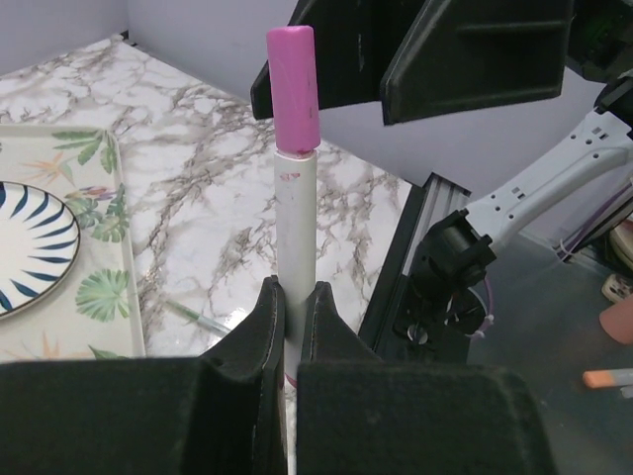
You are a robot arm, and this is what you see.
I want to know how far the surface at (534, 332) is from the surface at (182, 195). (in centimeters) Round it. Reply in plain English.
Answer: The estimated distance from the surface at (182, 195) to the surface at (534, 332) is 59 centimeters.
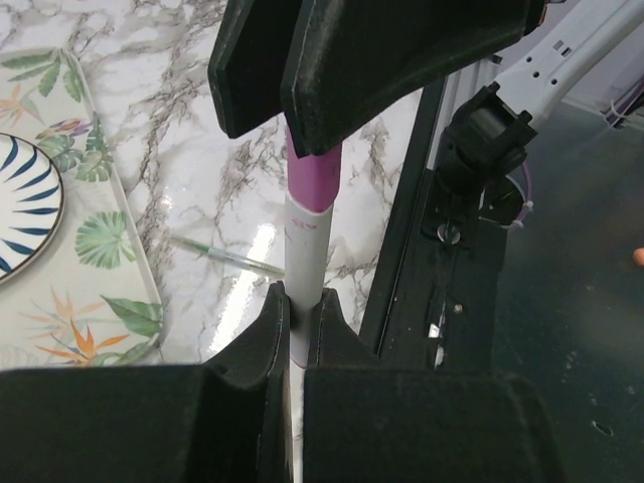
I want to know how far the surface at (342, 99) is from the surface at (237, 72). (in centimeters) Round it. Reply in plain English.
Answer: The estimated distance from the surface at (237, 72) to the surface at (342, 99) is 2 centimeters.
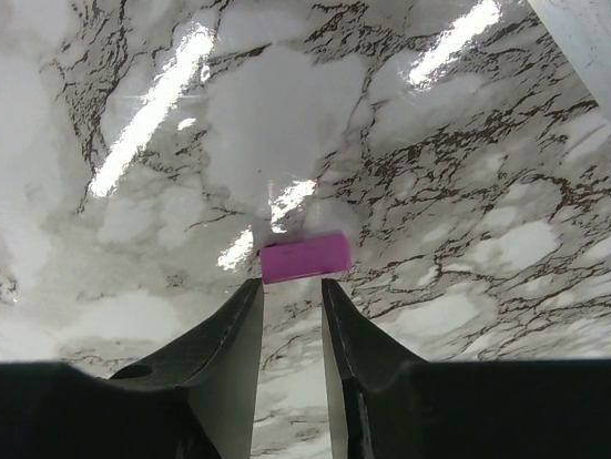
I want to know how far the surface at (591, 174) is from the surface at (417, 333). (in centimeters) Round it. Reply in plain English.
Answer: The estimated distance from the surface at (417, 333) to the surface at (591, 174) is 9 centimeters.
